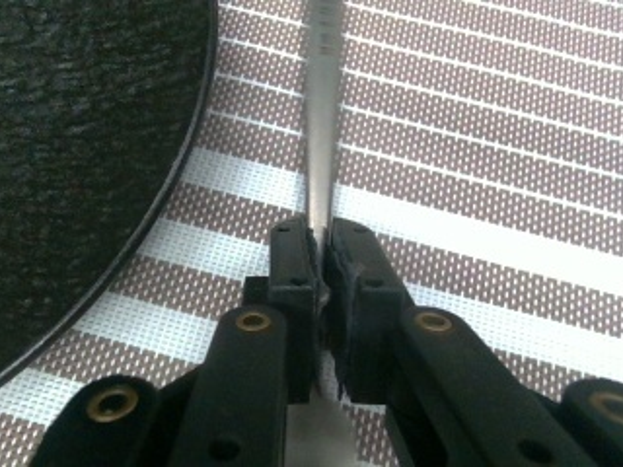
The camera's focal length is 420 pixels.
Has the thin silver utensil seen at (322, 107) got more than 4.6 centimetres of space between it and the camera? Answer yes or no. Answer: Yes.
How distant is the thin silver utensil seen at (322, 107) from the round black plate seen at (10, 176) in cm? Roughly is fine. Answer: 8
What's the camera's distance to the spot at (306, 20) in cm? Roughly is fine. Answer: 13
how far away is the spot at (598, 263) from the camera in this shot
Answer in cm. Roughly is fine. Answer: 12
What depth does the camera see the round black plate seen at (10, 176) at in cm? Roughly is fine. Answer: 10
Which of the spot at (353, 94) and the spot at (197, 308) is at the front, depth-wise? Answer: spot at (197, 308)
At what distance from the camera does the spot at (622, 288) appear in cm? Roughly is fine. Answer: 12
